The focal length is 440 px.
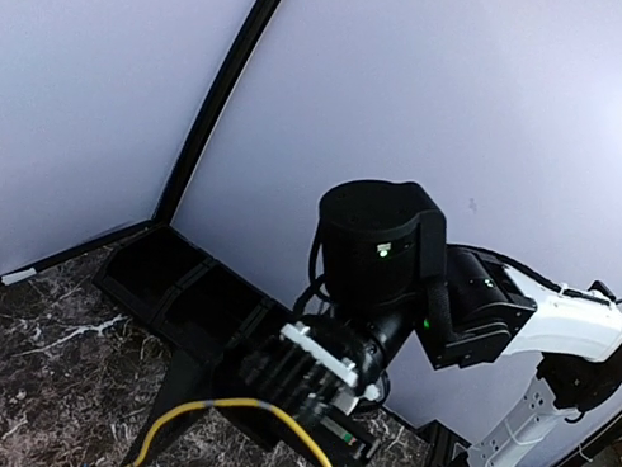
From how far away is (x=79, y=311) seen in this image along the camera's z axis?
0.59 metres

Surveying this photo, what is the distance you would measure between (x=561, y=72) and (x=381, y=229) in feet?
1.85

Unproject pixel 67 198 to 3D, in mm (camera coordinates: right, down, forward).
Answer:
(-396, -61, 636)

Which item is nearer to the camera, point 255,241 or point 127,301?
point 127,301

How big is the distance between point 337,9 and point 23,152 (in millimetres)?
551

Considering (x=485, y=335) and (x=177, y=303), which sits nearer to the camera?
(x=485, y=335)

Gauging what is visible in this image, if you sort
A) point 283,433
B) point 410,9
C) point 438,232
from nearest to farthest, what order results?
point 283,433 → point 438,232 → point 410,9

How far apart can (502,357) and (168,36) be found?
2.604 ft

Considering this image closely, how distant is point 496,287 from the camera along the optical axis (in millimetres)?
286

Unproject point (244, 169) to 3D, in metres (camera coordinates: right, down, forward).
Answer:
(-0.130, -0.126, 0.843)

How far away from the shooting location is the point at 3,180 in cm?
48.7

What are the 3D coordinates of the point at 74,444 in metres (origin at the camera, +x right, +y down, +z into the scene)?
(-0.287, 0.248, 0.426)

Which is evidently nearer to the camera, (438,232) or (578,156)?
(438,232)

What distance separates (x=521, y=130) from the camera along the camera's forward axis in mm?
631

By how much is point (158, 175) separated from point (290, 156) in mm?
274

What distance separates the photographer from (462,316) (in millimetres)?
269

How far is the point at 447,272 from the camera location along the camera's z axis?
0.978ft

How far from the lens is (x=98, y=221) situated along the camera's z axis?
29.44 inches

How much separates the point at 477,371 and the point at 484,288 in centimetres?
56.1

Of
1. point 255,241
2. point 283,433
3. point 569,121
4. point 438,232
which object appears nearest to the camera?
point 283,433

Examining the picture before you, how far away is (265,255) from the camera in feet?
2.86

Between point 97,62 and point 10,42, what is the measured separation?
0.488 ft

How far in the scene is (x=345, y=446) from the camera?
21.4 cm
